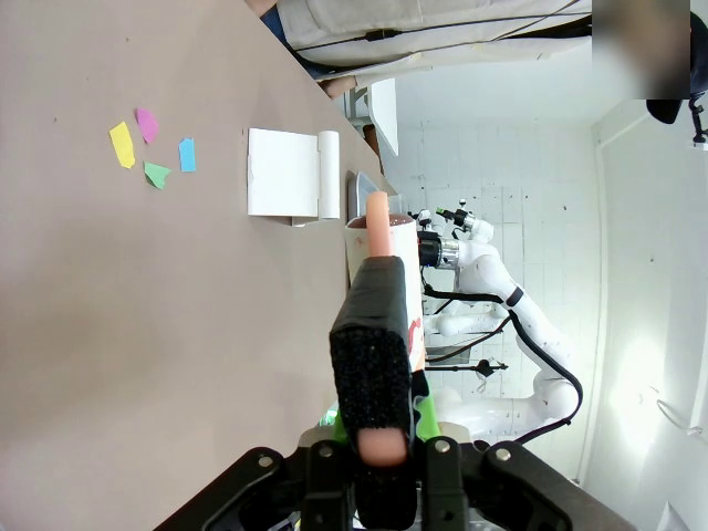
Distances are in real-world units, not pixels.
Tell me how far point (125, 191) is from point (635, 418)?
3.876 m

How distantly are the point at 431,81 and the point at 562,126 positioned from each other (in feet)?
5.337

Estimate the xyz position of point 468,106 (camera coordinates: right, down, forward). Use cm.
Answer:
(118.9, -170.4, 381.6)

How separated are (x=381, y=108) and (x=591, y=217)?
11.219ft

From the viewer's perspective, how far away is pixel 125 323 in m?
0.259

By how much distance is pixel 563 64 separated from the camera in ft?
9.263

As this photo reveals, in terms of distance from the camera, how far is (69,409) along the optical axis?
199mm

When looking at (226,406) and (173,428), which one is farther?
(226,406)

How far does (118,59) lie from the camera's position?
0.764 feet

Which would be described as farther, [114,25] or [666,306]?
[666,306]

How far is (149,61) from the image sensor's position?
10.52 inches

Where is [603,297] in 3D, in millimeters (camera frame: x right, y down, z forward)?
(2651, 271, 3702)

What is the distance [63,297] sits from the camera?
0.204m

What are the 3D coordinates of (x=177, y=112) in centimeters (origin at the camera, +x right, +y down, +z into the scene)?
(-15.4, -14.0, 31.2)

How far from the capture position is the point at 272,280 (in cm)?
51.1

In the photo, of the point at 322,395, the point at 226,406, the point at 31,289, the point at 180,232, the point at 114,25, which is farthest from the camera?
the point at 322,395

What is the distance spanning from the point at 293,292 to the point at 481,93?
3.698 metres

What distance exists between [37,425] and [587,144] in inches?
188.50

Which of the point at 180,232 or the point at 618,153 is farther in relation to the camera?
the point at 618,153

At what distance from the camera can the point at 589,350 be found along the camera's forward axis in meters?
3.765

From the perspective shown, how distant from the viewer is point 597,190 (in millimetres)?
3759

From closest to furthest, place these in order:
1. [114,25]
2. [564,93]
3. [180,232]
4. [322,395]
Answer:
[114,25]
[180,232]
[322,395]
[564,93]

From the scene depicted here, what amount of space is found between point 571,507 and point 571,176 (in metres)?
4.558
